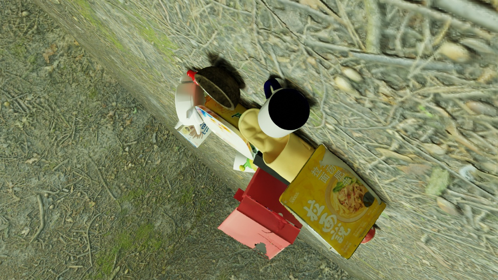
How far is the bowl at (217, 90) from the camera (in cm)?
83.6
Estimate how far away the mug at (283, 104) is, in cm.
69.0
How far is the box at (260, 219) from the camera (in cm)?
113.0
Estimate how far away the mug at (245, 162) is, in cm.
136.0
